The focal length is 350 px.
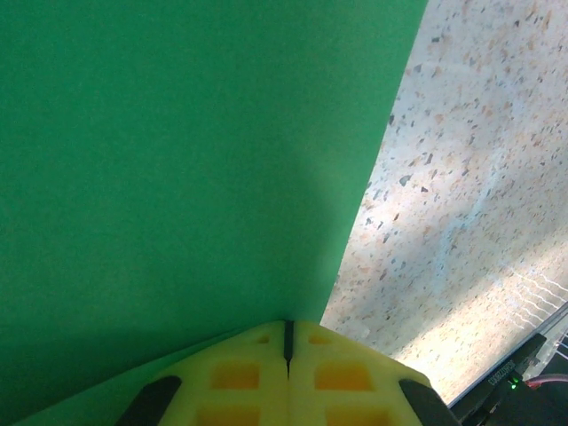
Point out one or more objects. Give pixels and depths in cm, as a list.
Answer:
- green sheet (177, 160): 5.5 cm

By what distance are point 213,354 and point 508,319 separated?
0.907ft

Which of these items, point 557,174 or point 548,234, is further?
point 548,234

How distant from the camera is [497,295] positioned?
0.212 m

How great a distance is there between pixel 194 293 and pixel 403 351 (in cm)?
12.6

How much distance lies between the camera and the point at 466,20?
0.255ft

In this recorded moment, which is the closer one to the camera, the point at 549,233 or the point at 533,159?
the point at 533,159

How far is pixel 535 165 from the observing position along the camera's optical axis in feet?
0.475

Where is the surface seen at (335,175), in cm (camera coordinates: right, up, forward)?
(1.1, 0.8, 7.7)

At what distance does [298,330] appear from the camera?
0.082 meters

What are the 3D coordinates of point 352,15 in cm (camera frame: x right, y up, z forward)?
(1.2, 3.5, 6.0)

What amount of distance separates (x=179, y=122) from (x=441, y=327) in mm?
172

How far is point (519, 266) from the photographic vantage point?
0.686 ft

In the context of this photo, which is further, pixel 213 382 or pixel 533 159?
pixel 533 159

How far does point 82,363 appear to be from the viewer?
0.204ft

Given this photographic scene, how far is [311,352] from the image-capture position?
0.072 meters

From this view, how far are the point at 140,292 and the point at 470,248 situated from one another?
0.441 ft

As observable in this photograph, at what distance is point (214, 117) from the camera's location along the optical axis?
0.055 metres
